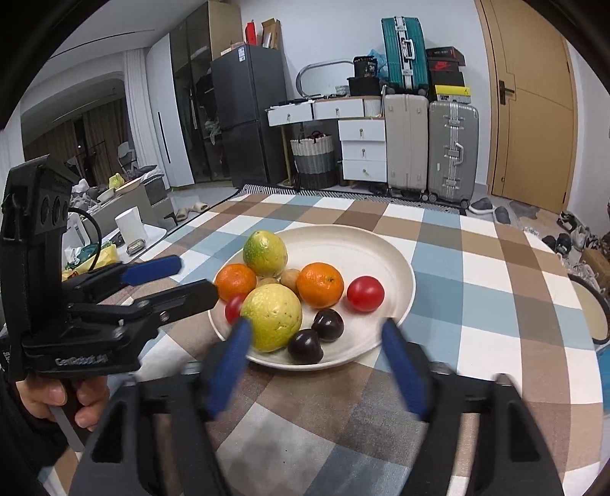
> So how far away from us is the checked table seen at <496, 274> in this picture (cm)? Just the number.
22
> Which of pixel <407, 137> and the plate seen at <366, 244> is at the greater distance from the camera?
pixel <407, 137>
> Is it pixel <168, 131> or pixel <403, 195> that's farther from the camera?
pixel <168, 131>
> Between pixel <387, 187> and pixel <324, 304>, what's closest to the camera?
pixel <324, 304>
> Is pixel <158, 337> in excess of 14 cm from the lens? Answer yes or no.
Yes
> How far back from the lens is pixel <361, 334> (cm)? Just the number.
19
